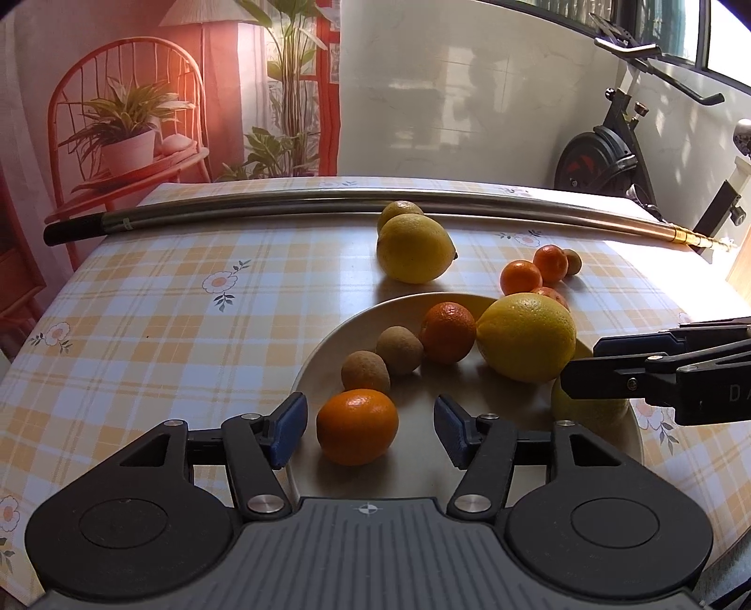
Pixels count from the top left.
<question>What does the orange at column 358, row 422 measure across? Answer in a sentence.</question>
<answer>The true width of the orange at column 358, row 422 is 3.5 cm.</answer>
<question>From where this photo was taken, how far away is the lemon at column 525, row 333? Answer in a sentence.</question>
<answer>From the lens, the lemon at column 525, row 333 is about 18.0 cm away.</answer>
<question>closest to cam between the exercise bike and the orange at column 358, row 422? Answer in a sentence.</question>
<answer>Of the exercise bike and the orange at column 358, row 422, nearest the camera position is the orange.</answer>
